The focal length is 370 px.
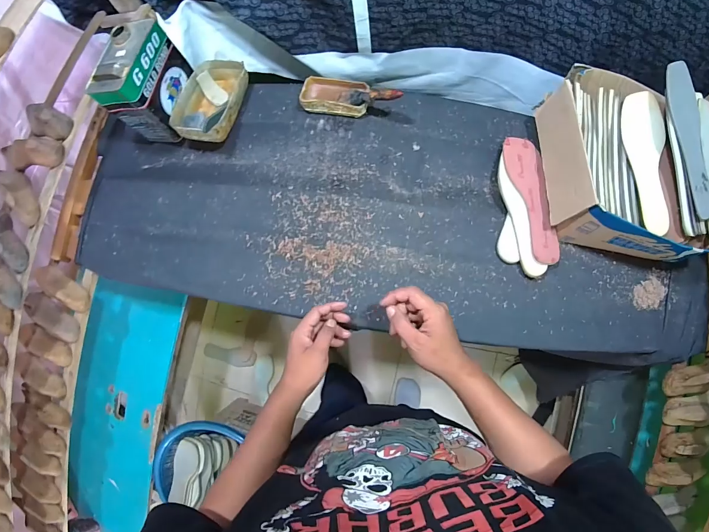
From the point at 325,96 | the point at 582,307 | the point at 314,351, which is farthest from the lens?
the point at 325,96

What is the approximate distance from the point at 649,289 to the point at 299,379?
27.46 inches

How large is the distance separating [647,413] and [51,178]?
158.8 centimetres

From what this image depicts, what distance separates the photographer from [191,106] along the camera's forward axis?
2.234 feet

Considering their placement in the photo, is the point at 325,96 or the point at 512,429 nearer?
the point at 512,429

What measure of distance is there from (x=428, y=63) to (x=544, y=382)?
106.4 centimetres

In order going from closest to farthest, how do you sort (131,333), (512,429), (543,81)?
(512,429) → (543,81) → (131,333)

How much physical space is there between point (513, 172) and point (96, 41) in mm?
1158

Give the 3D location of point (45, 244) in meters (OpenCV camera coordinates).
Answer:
(-1.033, -0.081, 0.918)

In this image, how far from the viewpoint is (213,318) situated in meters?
1.554

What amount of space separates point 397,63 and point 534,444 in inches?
33.42

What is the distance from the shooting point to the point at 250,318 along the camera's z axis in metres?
1.479

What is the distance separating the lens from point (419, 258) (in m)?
0.634

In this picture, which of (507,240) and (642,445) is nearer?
(507,240)

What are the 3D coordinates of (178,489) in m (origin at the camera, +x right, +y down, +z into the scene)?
(-0.502, 0.646, 0.835)

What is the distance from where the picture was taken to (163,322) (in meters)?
0.911

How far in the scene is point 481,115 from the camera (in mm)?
670

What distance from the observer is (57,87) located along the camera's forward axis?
58.9cm

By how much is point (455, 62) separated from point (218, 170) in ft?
2.044

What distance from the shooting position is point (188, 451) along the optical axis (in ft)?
2.827

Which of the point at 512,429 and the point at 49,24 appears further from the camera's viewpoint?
the point at 49,24

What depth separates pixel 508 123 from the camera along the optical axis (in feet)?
2.164

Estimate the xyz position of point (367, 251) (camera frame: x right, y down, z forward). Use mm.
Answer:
(22, -25, 640)
